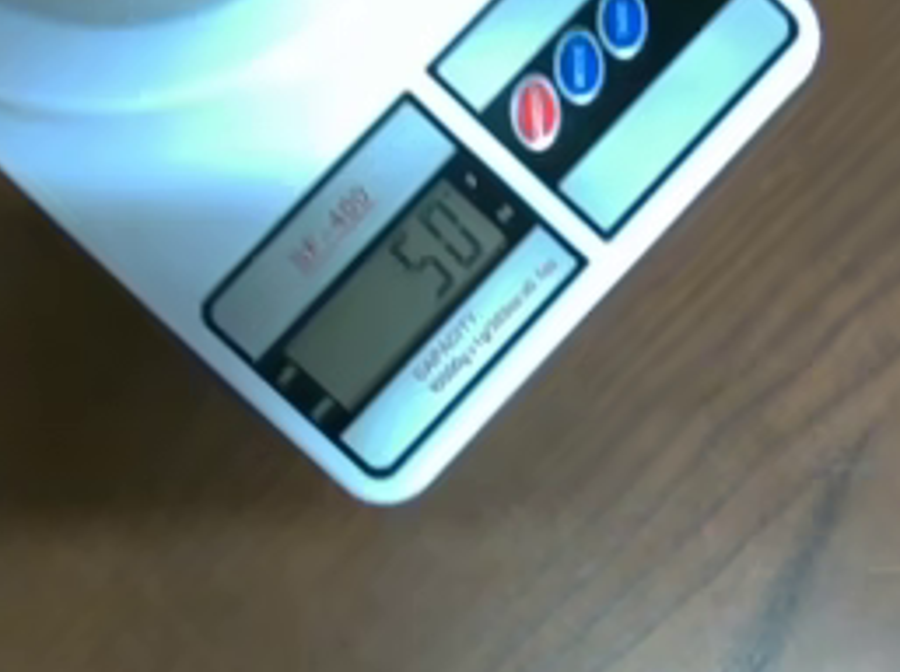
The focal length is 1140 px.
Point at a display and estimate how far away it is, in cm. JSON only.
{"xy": [442, 246], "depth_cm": 25.2}
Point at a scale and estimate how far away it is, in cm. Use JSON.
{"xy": [372, 155], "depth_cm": 25.0}
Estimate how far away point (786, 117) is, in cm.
27.1
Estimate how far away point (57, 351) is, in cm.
26.9
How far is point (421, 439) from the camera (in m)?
0.250
